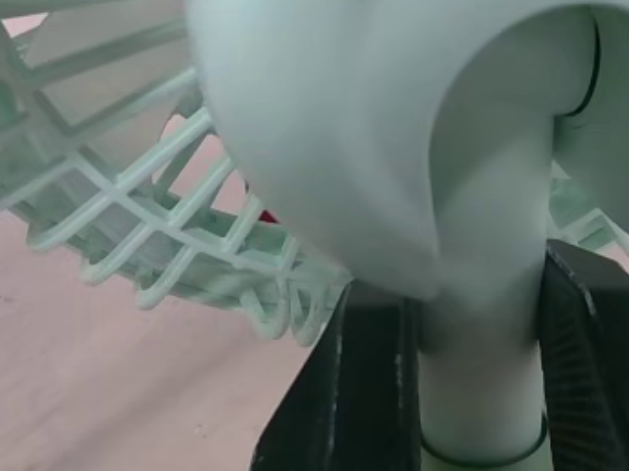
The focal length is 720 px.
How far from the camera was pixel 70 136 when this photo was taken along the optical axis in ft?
0.278

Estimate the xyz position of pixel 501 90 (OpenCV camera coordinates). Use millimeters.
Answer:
(17, -13, 63)

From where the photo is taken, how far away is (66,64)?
0.267 feet

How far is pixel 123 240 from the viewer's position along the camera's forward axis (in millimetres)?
89

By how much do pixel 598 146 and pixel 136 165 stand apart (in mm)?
52

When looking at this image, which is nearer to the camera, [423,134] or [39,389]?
[423,134]

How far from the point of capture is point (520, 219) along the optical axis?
0.241ft

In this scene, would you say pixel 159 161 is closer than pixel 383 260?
No

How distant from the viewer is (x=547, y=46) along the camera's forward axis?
60 mm

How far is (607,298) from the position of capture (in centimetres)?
6.7

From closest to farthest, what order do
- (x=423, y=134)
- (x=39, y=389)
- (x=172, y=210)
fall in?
(x=423, y=134) → (x=172, y=210) → (x=39, y=389)

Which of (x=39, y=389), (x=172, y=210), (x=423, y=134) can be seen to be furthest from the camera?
(x=39, y=389)

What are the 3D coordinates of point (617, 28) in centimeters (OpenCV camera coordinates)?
(2.5, -1.7, 5.7)

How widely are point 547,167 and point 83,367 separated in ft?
0.730

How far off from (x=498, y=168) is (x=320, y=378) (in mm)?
26

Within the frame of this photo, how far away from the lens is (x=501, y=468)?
95 mm

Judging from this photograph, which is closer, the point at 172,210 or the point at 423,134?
the point at 423,134

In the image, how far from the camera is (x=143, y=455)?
23.4cm

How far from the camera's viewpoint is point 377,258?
0.217 ft

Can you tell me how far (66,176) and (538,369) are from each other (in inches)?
2.41

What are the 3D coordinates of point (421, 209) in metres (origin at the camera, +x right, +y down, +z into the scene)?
(0.009, -0.002, 0.061)

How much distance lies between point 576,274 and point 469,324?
0.015 metres
